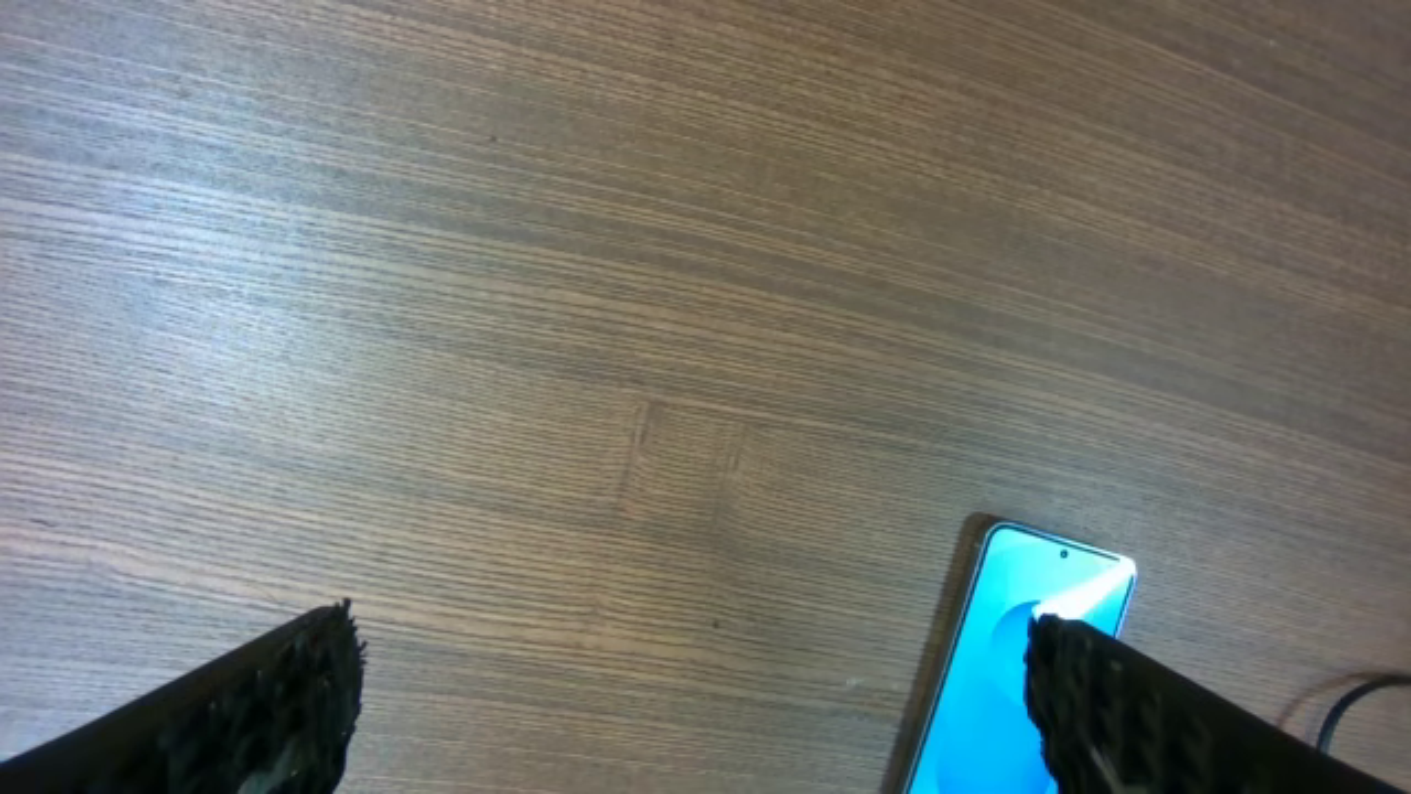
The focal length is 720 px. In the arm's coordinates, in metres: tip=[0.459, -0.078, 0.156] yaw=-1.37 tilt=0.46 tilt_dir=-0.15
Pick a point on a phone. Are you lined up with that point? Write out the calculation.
Phone: pixel (1046, 574)
Going straight down, the gripper lands at: (624, 480)
Gap right in the image ≈ 0.169 m
Gap up in the image ≈ -0.038 m
Image right, in the arm's axes = (cos(yaw), sin(yaw)) = (cos(-1.37), sin(-1.37)) = (0.199, -0.980)
Image up, in the arm's axes = (-sin(yaw), cos(yaw)) = (0.980, 0.199)
Move = gap right * image right + gap up * image up = 0.169 * (0.199, -0.980) + (-0.038) * (0.980, 0.199) = (-0.004, -0.173) m
Target = tip + move = (0.459, -0.078) + (-0.004, -0.173) = (0.455, -0.251) m
Distance to move = sqrt((-0.004)^2 + (-0.173)^2) = 0.173 m
Lined up (within 0.02 m)? 0.173 >= 0.02, so no
